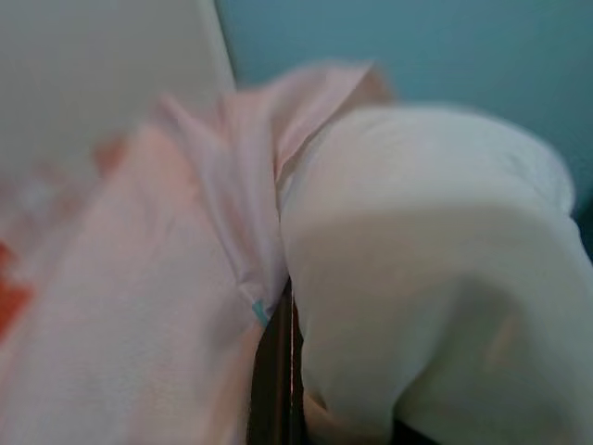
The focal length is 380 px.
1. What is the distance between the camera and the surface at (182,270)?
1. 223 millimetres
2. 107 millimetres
2
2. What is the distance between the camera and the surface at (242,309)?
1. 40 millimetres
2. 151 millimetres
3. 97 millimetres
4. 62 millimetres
3
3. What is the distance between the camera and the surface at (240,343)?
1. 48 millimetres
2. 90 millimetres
2
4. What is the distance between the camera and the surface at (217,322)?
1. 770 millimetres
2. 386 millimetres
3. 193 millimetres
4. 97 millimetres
4
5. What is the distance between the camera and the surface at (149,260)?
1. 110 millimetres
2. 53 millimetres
1
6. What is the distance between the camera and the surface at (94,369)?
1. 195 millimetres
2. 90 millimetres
2
